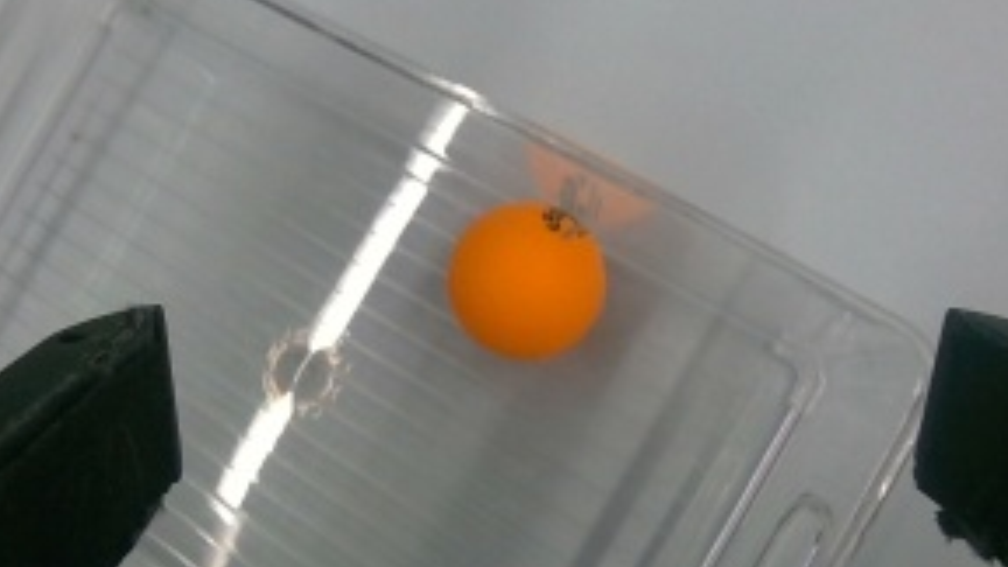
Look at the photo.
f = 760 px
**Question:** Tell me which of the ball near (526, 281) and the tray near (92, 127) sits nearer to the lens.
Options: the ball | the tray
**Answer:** the ball

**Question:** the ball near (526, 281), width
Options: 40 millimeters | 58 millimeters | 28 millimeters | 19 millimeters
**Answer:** 40 millimeters

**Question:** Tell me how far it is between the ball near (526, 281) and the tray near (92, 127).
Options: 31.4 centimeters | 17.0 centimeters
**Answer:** 17.0 centimeters

